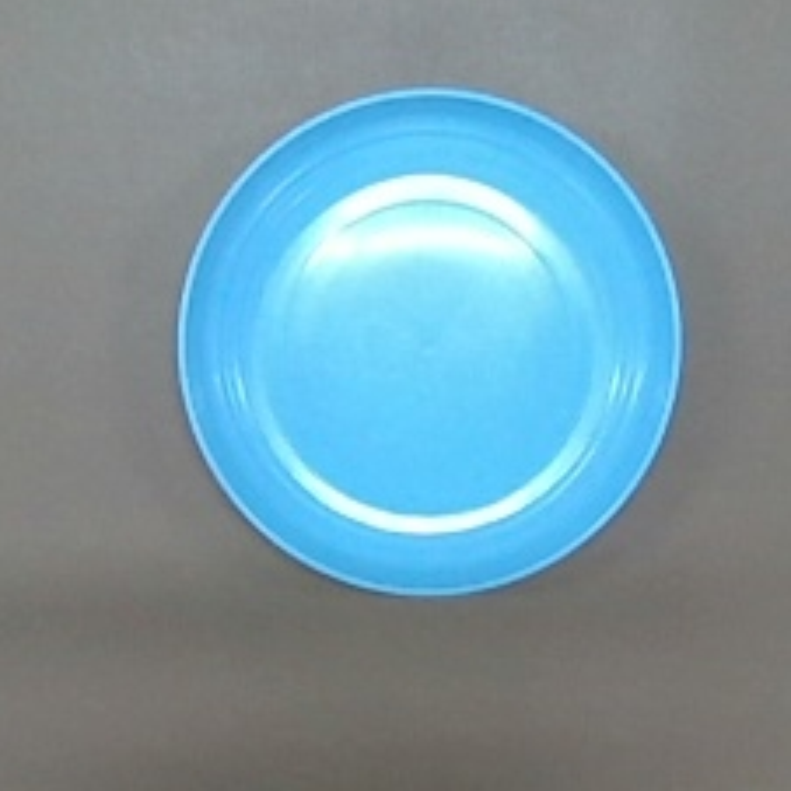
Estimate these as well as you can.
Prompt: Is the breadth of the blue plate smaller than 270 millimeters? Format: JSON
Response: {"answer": true}

